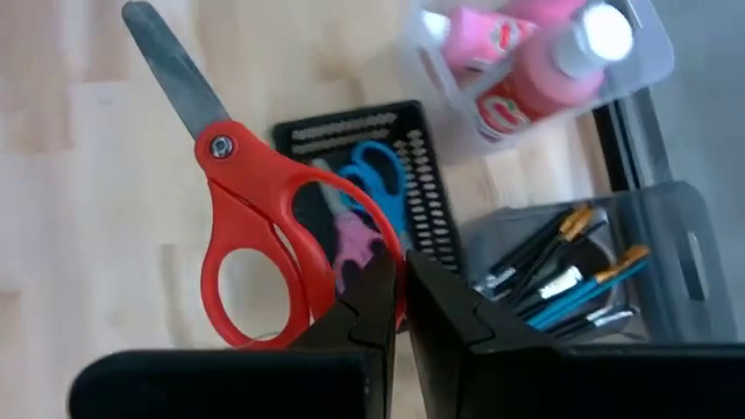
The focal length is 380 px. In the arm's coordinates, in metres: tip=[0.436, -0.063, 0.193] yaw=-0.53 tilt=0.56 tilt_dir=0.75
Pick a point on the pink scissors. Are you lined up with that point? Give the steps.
Pink scissors: at (357, 238)
Where the gripper would land: (341, 275)
Error right in the picture ≈ 0.012 m
Error up in the picture ≈ 0.028 m
Picture right, in the arm's axes = (cos(yaw), sin(yaw)) = (cos(-0.53), sin(-0.53)) = (0.863, -0.506)
Picture up, in the arm's axes = (-sin(yaw), cos(yaw)) = (0.506, 0.863)
Move = error right × picture right + error up × picture up = 0.012 × (0.863, -0.506) + 0.028 × (0.506, 0.863) = (0.025, 0.018) m
Goal = tip + move = (0.436, -0.063) + (0.025, 0.018) = (0.461, -0.045) m
Distance to move = √(0.025² + 0.018²) = 0.031 m
Lined up (within 0.02 m)? 0.031 ≥ 0.02, so no
